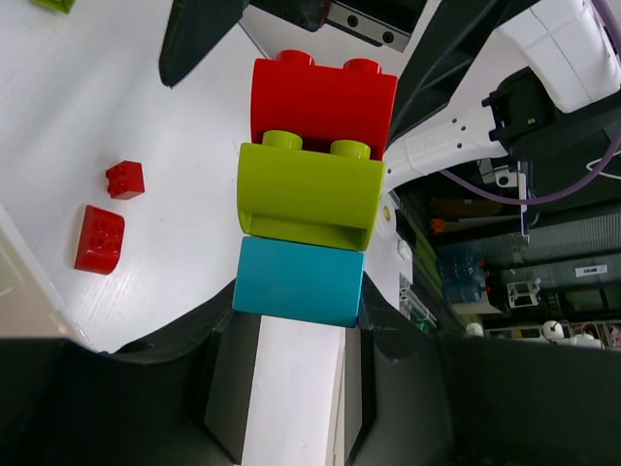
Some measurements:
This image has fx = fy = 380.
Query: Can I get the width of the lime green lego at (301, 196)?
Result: That'd be about 2.2cm.
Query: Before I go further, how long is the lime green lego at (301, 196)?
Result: 3.2cm end to end.
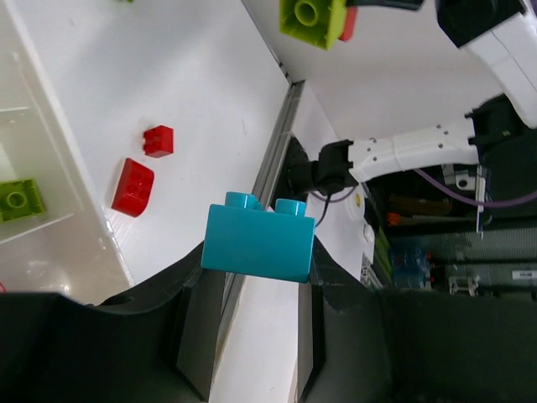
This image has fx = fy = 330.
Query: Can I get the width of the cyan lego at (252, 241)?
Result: That'd be about 1.9cm.
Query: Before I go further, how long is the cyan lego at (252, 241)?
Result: 3.1cm end to end.
